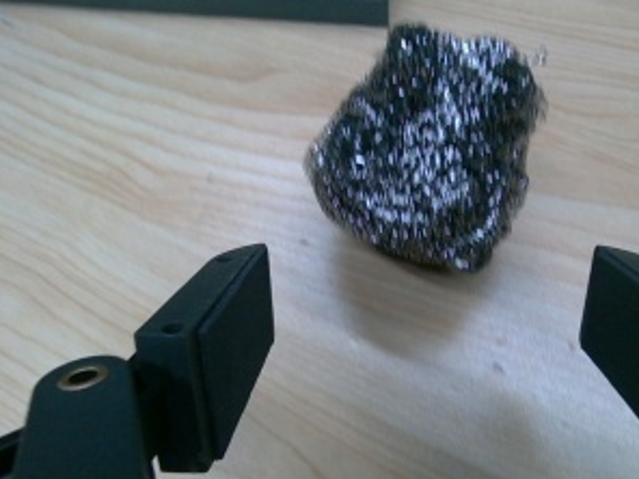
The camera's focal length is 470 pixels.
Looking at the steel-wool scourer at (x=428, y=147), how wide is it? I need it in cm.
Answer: 5.3
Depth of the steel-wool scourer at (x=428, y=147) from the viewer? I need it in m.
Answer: 0.109
